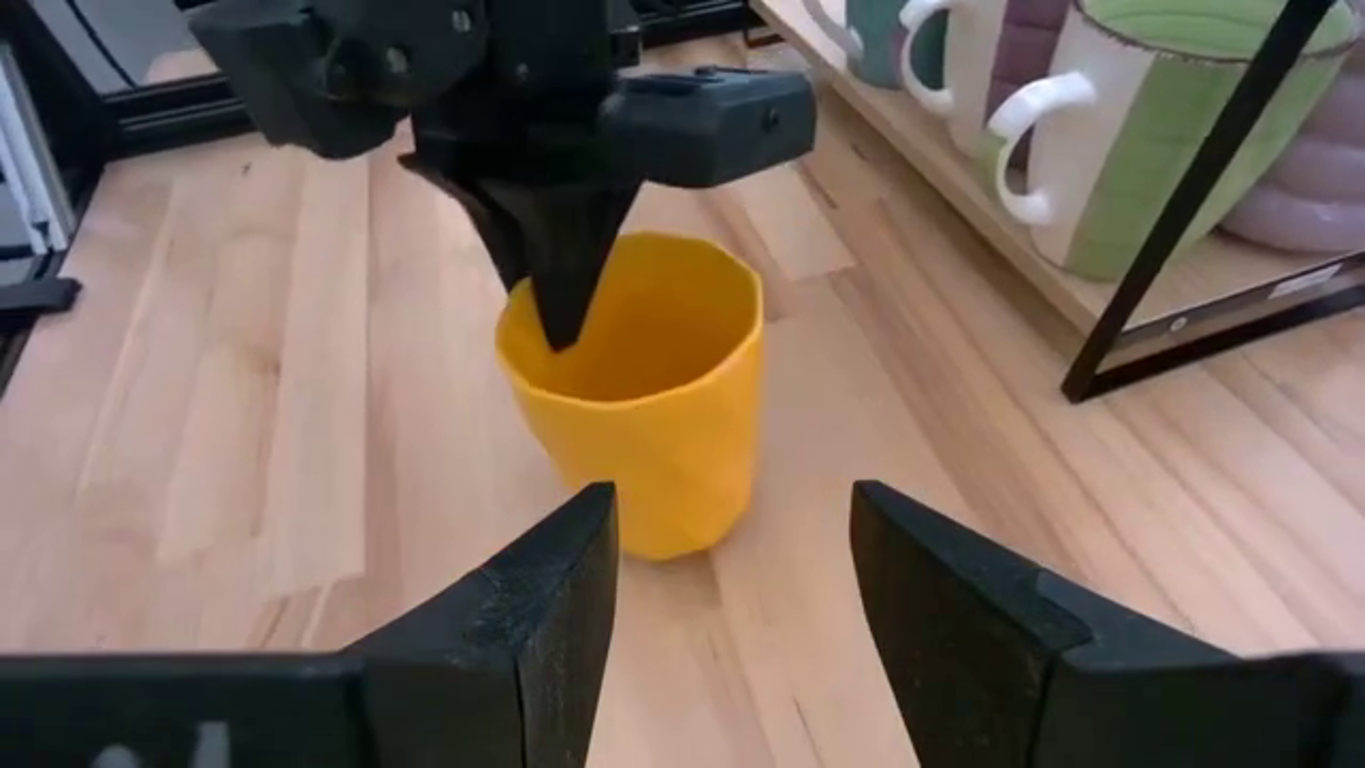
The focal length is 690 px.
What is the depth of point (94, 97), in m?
0.51
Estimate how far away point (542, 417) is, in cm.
21.9
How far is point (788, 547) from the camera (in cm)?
28.5
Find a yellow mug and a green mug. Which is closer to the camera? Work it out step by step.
Yellow mug: pixel (670, 436), depth ≈ 21.2 cm
Green mug: pixel (1120, 114), depth ≈ 24.2 cm
Comparison: 21.2 < 24.2
Answer: yellow mug
